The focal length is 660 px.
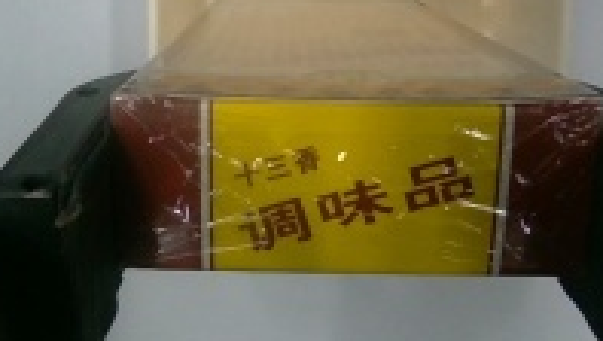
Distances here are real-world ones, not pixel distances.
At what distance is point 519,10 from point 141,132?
205mm

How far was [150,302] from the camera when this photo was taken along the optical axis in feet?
1.085

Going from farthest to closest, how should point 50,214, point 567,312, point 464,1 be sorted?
point 567,312, point 464,1, point 50,214

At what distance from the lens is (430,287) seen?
1.117ft

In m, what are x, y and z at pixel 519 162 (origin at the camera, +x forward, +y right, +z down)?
(0.072, 0.023, -0.001)

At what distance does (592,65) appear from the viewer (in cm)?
32.2

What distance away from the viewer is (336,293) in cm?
33.7

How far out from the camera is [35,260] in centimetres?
6.4

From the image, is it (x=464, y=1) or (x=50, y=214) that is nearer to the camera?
(x=50, y=214)

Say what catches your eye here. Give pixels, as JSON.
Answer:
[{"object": "box", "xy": [357, 168]}]

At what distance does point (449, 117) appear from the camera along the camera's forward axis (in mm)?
70

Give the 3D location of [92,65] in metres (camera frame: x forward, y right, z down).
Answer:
(0.301, -0.097, -0.049)

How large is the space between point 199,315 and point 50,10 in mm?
163

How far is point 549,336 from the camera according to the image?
352 millimetres

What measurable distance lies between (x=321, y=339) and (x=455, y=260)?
0.906 feet

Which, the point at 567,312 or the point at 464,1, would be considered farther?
the point at 567,312

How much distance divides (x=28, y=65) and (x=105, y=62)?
0.035 metres

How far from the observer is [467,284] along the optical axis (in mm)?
342
